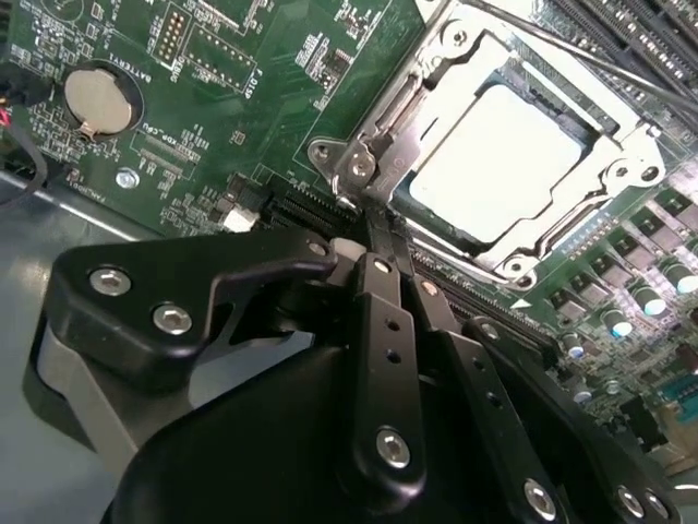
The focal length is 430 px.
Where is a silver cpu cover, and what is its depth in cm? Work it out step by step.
Position in the image: (500, 171)
Edge pixels: (421, 246), (568, 54)
Apparent size = sqrt((568 - 421)**2 + (246 - 54)**2) = 242 px
Real size ~ 7.4 cm
Distance = focal length * real size / apparent size = 430 * 7.4 / 242 = 13.1 cm
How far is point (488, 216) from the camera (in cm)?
14.7
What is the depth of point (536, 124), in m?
0.127
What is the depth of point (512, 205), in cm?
14.4
